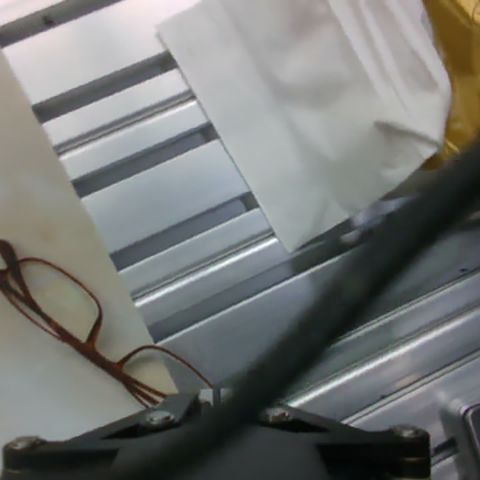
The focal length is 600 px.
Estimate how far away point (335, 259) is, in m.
0.303
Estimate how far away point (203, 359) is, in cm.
29.2
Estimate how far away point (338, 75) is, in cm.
26.6
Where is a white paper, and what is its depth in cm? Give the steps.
Location: (318, 78)
Edges: (221, 140), (422, 23)
Size in the image = sqrt((422 - 221)^2 + (140 - 23)^2) = 233 px
Actual size ≈ 10.3 cm
Distance = focal length * actual size / size in the image = 600 * 10.3 / 233 = 26.5 cm
